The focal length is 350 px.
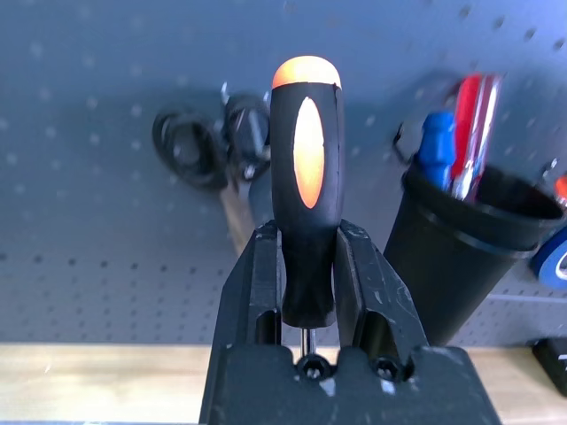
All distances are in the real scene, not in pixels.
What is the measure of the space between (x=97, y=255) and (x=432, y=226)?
0.252 metres

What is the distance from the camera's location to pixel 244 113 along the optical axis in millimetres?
186

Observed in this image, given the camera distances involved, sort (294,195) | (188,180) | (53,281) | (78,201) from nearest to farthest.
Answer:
(294,195) → (188,180) → (78,201) → (53,281)

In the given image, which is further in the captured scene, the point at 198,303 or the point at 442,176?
the point at 198,303

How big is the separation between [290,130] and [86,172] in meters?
0.177

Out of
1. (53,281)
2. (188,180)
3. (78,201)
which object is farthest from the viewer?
(53,281)

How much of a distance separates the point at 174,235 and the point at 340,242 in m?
0.196

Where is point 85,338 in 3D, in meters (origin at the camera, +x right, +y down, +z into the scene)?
(-0.204, 0.132, 0.360)

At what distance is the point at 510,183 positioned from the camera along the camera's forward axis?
0.220m

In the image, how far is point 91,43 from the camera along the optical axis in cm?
18.2

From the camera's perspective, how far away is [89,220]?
258 mm

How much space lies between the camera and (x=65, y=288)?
0.998 ft

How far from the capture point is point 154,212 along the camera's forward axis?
262mm

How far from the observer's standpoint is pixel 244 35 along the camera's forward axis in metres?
0.189

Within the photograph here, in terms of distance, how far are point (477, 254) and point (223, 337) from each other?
0.152 metres

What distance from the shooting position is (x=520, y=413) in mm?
450

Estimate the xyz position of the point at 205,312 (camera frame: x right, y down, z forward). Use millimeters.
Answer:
(-78, 103, 358)

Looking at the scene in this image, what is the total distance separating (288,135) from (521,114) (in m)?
0.222

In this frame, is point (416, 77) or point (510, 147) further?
point (510, 147)

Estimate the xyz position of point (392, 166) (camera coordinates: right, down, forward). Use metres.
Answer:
(0.085, -0.035, 0.265)

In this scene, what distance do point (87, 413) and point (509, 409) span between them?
0.501 metres

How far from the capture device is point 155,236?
279 millimetres

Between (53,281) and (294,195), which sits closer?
(294,195)
